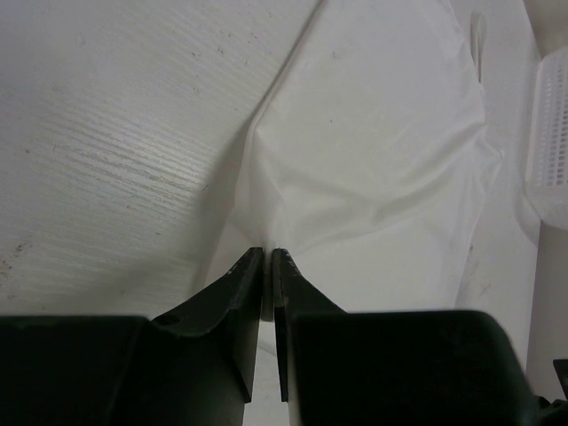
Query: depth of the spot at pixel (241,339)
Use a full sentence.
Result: The distance from the camera to the spot at pixel (241,339) is 10.1 centimeters.
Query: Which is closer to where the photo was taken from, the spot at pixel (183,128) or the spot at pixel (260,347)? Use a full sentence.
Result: Weighing the spot at pixel (183,128) against the spot at pixel (260,347) for camera distance, the nearer is the spot at pixel (183,128).
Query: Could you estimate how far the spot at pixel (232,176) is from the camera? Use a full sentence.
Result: The camera sees the spot at pixel (232,176) at a depth of 17.8 centimeters.
